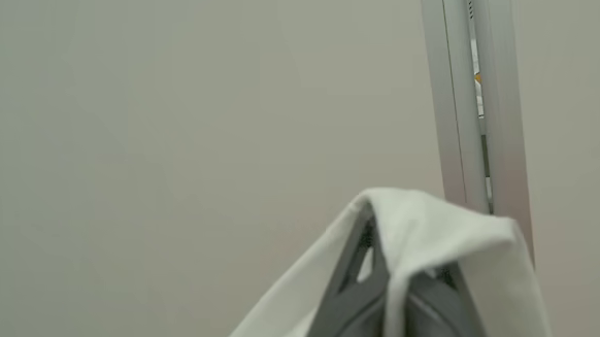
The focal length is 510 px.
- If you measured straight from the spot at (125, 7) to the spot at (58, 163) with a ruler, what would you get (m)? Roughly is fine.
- Roughly 0.21 m in a straight line.
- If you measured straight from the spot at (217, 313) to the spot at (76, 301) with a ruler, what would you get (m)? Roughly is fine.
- Roughly 0.20 m in a straight line.
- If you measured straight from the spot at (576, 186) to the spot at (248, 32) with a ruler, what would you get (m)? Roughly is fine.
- Roughly 0.33 m in a straight line.
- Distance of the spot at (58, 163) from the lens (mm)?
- Depth: 653 mm.
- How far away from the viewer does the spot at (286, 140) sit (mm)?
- Approximately 503 mm.
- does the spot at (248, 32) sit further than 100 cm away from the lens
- No
